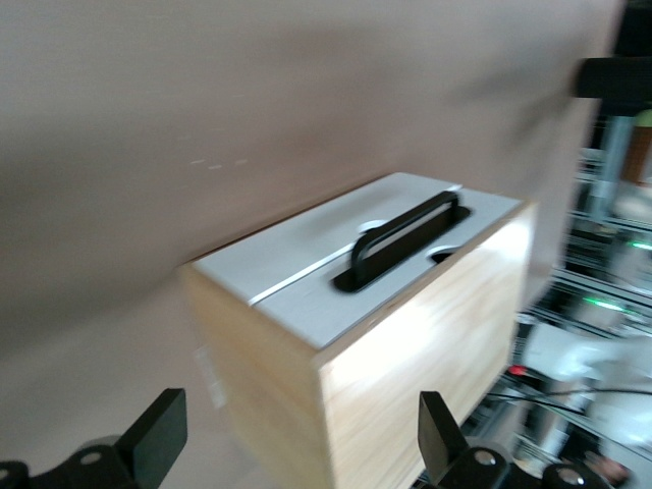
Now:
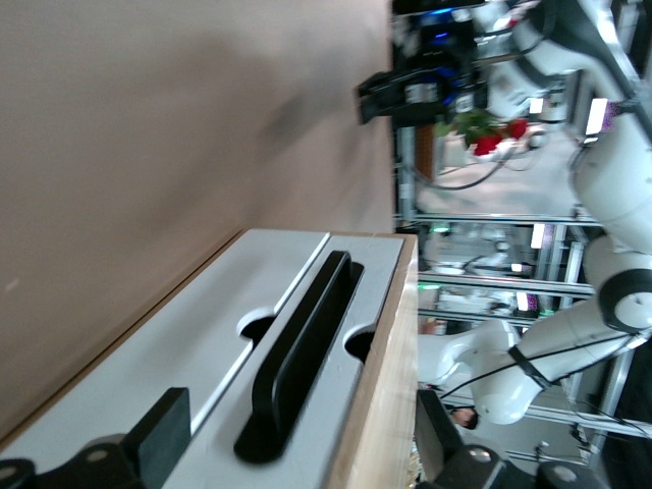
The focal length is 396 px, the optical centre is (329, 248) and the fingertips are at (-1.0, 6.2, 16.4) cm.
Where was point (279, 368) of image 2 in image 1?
[367, 244]
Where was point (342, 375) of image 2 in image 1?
[417, 268]
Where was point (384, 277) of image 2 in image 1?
[484, 222]
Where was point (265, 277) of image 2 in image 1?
[393, 203]
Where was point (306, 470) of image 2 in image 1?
[367, 304]
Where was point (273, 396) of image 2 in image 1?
[358, 258]
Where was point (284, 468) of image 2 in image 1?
[356, 298]
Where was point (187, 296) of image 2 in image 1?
[336, 203]
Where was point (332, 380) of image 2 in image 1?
[408, 269]
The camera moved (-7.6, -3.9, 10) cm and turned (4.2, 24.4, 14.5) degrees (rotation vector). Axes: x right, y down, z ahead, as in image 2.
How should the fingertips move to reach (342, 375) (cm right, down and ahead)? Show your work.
Same point in image 1: (417, 268)
Lens distortion: small
With the camera's turn undone = (417, 268) rotated by (-4.2, -24.4, -14.5) degrees = (254, 296)
Disparity in x = 254 - 342 = -88 px
Pixels from centre = 254 - 329 = -75 px
Depth = (focal length × move right - pixels from centre × move ahead) / disparity = (396 × (-7.6) - (-75) × 10) / (-88) = (-3009.6 - (-750)) / (-88) = -2259.6 / (-88) = 25.7 cm
Right of the camera = (x - centre x) × depth / focal length = (342 - 329) × 25.7 / 396 = 0.8 cm
Down from the camera = (y - centre y) × depth / focal length = (375 - 248) × 25.7 / 396 = 8.2 cm
Offset = (right, down, depth) - fingertips = (0.8, 8.2, 25.7) - (-1.0, 6.2, 16.4) = (1.8, 2.0, 9.3) cm
Would closing now pinch that exact spot? no
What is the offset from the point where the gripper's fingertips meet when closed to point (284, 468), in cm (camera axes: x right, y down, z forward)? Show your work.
Same point in image 1: (356, 298)
Lens distortion: small
With the camera's turn undone = (356, 298) rotated by (-4.2, -24.4, -14.5) degrees = (199, 345)
Disparity in y = 345 - 468 = -123 px
Pixels from centre = 345 - 248 = 97 px
Depth = (focal length × move down - pixels from centre × move ahead) / disparity = (396 × (-3.9) - 97 × 10) / (-123) = (-1544.4 - 970) / (-123) = -2514.4 / (-123) = 20.4 cm
Right of the camera = (x - centre x) × depth / focal length = (284 - 329) × 20.4 / 396 = -2.3 cm
Down from the camera = (y - centre y) × depth / focal length = (468 - 248) × 20.4 / 396 = 11.3 cm
Offset = (right, down, depth) - fingertips = (-2.3, 11.3, 20.4) - (-1.0, 6.2, 16.4) = (-1.3, 5.1, 4.0) cm
Would closing now pinch that exact spot? no
